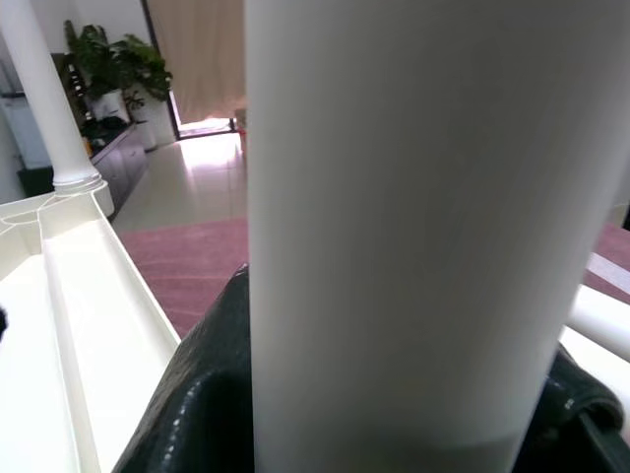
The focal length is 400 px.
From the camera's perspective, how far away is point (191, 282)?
0.331 metres

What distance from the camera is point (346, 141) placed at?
0.045 metres

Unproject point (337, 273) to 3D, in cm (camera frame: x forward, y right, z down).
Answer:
(5.1, 0.3, 0.6)

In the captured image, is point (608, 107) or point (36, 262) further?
point (36, 262)

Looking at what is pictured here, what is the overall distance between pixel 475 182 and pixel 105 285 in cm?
32.8

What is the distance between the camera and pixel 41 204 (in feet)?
1.374

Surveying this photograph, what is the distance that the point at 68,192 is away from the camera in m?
0.439

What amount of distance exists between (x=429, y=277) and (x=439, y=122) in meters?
0.018

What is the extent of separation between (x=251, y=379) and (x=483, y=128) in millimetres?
45

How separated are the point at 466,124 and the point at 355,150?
12 millimetres

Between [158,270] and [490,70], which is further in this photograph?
[158,270]

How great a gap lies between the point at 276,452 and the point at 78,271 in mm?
341

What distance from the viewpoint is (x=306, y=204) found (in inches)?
1.95

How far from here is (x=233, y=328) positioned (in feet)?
0.209

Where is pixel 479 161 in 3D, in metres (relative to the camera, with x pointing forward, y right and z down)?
(0.043, 0.018, -0.007)

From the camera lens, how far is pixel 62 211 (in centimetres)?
41.2

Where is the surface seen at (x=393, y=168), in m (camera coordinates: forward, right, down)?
(0.044, 0.009, -0.007)

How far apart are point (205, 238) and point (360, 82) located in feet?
1.237

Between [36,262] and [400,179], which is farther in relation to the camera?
[36,262]

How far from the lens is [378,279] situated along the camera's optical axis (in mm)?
49

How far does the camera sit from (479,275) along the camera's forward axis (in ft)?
0.159
